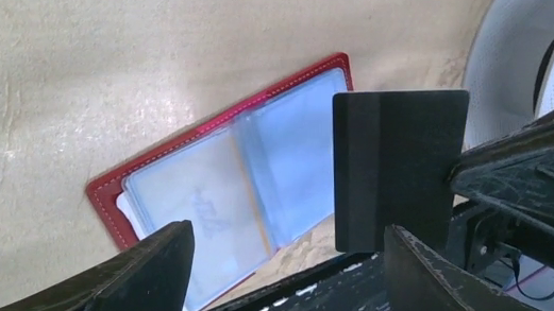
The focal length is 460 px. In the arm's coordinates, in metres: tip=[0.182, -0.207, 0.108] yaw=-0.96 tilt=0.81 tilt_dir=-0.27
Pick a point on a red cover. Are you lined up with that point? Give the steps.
Red cover: pixel (105, 188)
Where the gripper would land if lowered vertically: (165, 153)
Gap right in the image ≈ -0.029 m
Gap up in the image ≈ -0.012 m
Image right, in the arm's axes = (cos(yaw), sin(yaw)) = (cos(-0.96), sin(-0.96)) = (0.574, -0.819)
Image up, in the arm's axes = (-sin(yaw), cos(yaw)) = (0.819, 0.574)
Move = gap right × image right + gap up × image up = -0.029 × (0.574, -0.819) + (-0.012) × (0.819, 0.574) = (-0.026, 0.017) m
Target = tip + move = (0.182, -0.207) + (-0.026, 0.017) = (0.156, -0.190) m
Distance to move = √((-0.026)² + 0.017²) = 0.031 m
Lined up (within 0.02 m)? 0.031 ≥ 0.02, so no
